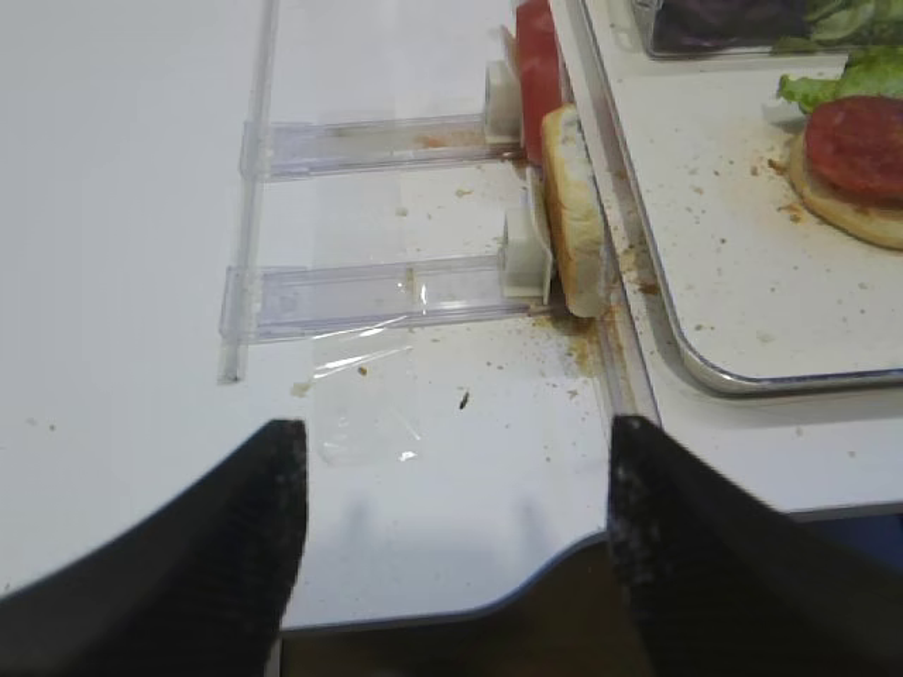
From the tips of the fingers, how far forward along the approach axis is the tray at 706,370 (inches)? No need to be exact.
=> 6 inches.
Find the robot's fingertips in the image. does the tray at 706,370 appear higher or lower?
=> Higher.
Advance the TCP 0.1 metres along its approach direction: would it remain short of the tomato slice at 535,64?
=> Yes.
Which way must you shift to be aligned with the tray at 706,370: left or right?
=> Right.
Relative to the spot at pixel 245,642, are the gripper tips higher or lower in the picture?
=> Higher.
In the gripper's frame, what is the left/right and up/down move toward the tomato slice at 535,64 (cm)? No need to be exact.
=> Right by 4 centimetres / up by 6 centimetres.
